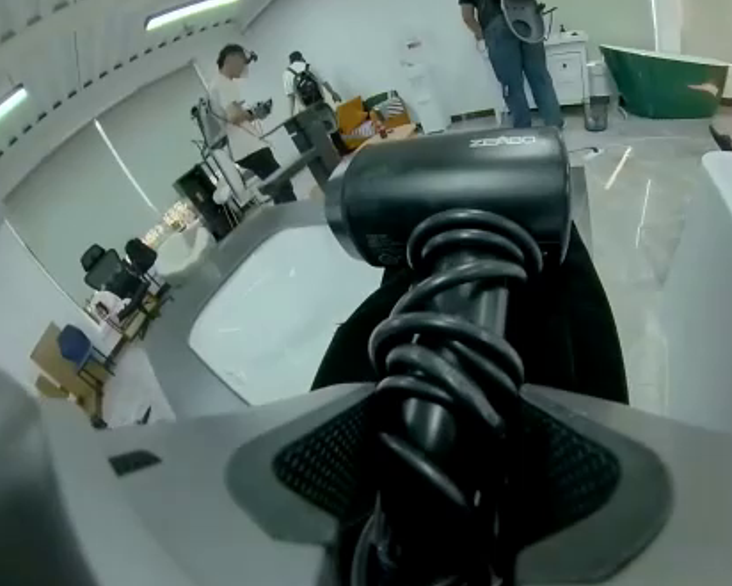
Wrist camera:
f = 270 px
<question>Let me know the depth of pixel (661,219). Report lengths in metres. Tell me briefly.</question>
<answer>Pixel (661,219) appears at a camera distance of 0.775 metres.</answer>
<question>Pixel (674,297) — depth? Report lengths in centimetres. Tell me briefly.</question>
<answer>The range from the camera to pixel (674,297) is 50.7 centimetres.</answer>
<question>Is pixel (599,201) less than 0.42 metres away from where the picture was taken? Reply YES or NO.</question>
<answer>NO</answer>
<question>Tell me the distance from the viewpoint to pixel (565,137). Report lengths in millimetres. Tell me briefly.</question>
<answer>Looking through the camera, pixel (565,137) is about 1579 millimetres away.</answer>
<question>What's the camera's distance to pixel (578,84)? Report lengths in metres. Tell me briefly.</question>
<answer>The distance from the camera to pixel (578,84) is 1.484 metres.</answer>
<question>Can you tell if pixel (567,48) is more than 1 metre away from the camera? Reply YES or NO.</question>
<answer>YES</answer>
